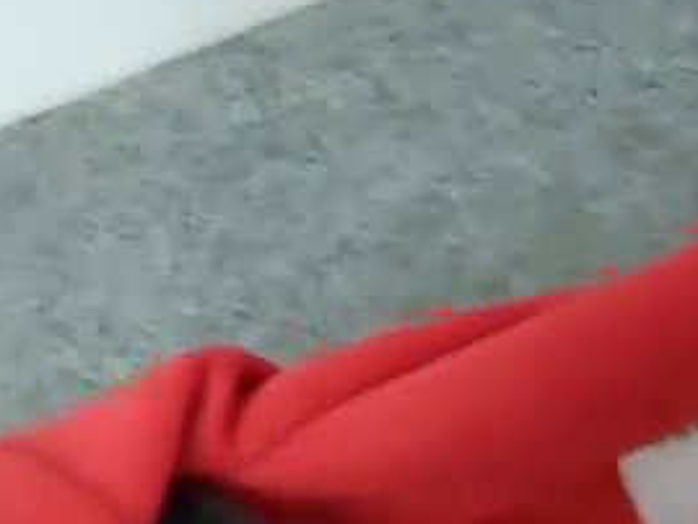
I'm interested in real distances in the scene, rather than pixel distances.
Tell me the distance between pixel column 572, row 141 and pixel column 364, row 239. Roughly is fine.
~0.07 meters.
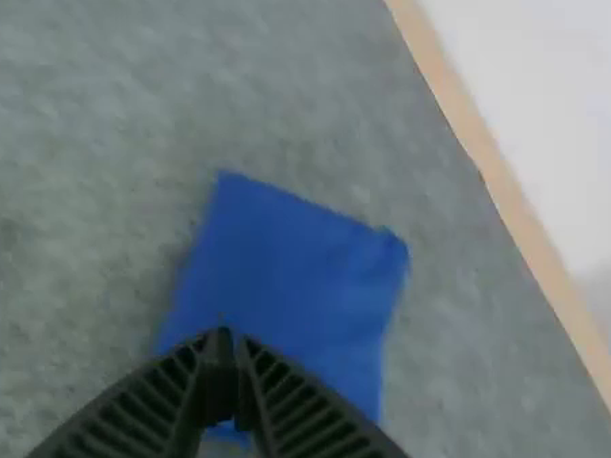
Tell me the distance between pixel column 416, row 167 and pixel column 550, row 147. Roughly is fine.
~0.12 meters.
